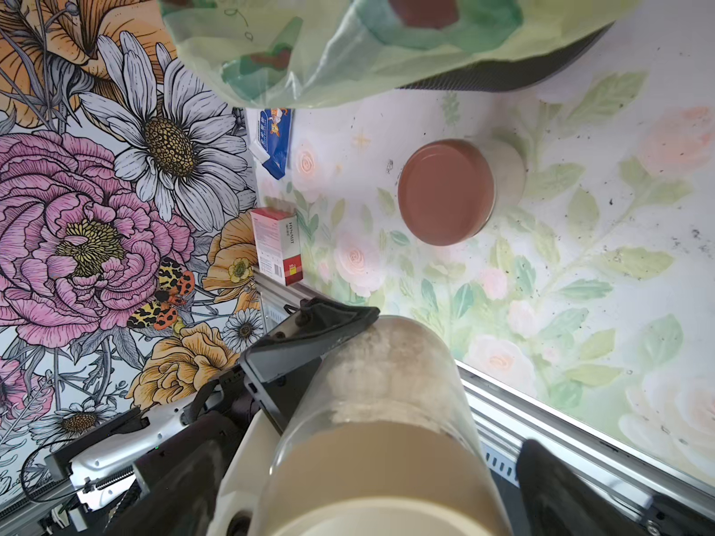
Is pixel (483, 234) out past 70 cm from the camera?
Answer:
No
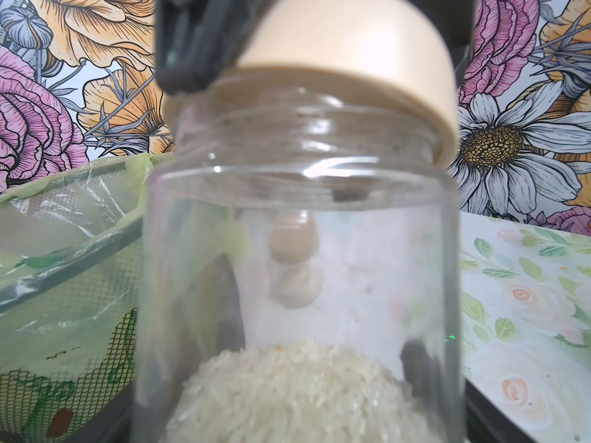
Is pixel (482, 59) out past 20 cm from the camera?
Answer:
Yes
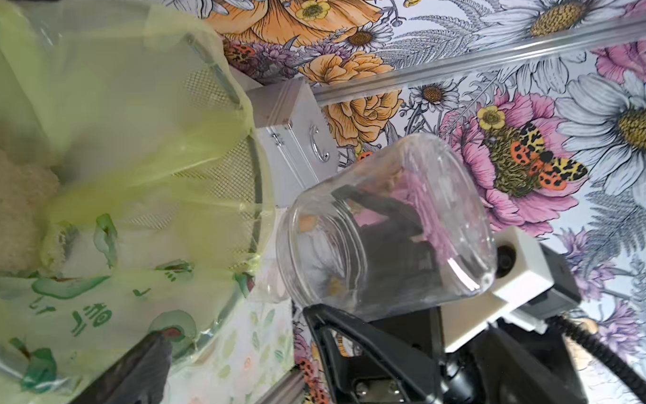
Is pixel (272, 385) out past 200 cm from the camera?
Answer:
No
